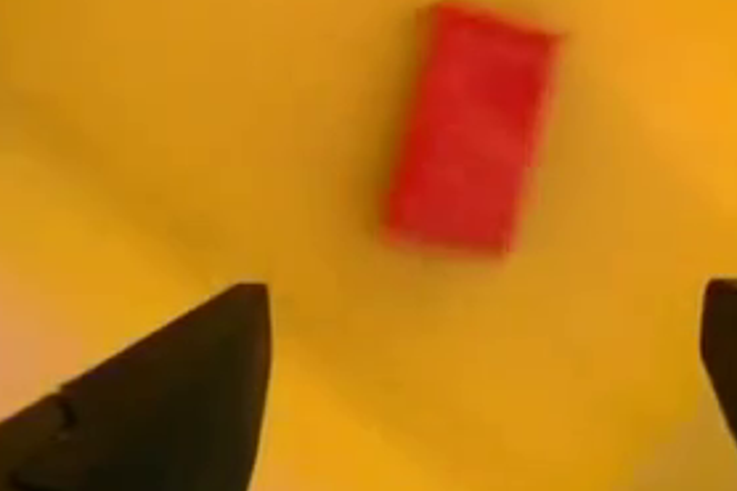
How long is the red charger @ [478, 112] from one end to the other?
approximately 6.2 cm

will need to grip the red charger @ [478, 112], how wide is it
approximately 3.4 cm

Depth to the red charger @ [478, 112], please.
approximately 22.1 cm

